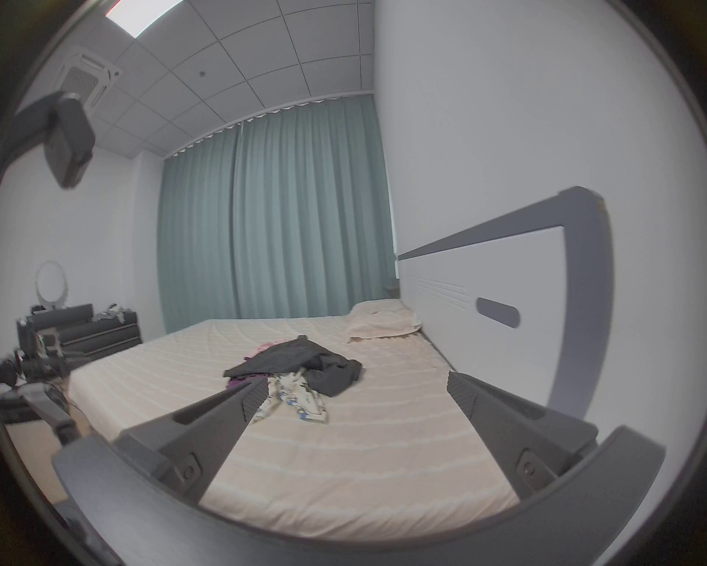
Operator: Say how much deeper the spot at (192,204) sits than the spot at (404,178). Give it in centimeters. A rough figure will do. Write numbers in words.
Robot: Eighty-four centimetres.
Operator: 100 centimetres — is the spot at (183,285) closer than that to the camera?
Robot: No.
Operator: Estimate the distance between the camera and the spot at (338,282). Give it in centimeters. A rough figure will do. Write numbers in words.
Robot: One hundred ninety centimetres.
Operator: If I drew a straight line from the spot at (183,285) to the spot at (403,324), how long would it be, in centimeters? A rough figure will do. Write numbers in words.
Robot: Two hundred seventy-one centimetres.
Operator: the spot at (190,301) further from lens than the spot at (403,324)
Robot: Yes.
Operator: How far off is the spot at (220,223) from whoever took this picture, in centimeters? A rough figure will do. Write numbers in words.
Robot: One hundred ninety-one centimetres.
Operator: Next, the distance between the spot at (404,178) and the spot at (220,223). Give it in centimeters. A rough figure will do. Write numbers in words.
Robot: Two hundred seven centimetres.
